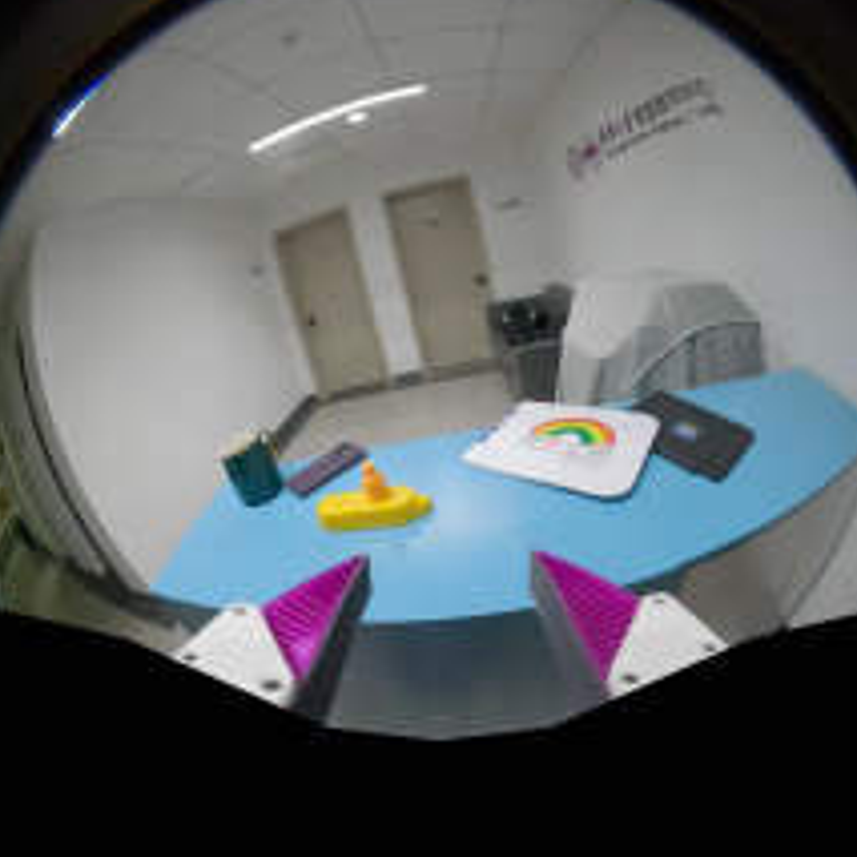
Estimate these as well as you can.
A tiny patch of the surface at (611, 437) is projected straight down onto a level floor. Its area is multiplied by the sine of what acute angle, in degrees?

85

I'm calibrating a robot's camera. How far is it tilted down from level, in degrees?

27

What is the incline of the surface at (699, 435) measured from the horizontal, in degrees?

1

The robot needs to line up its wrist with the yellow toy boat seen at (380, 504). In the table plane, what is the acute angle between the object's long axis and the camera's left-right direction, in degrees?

3

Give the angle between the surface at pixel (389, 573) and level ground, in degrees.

0

